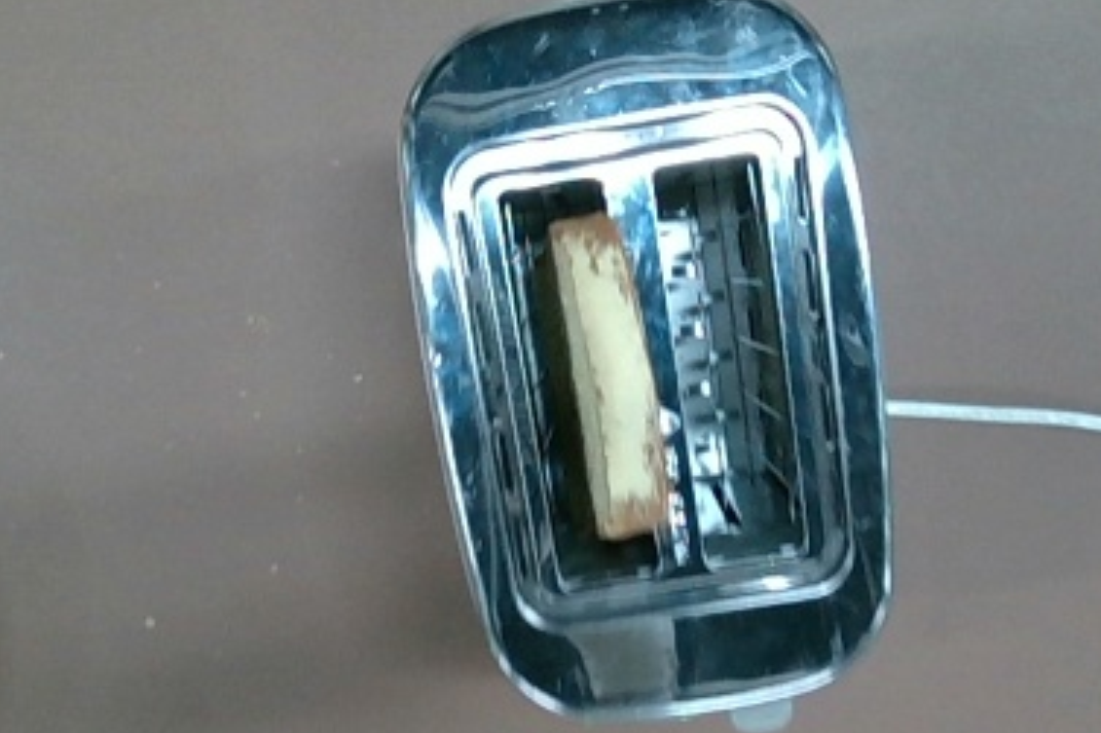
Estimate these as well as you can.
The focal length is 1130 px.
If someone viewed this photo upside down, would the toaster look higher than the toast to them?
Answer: yes
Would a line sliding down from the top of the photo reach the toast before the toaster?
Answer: yes
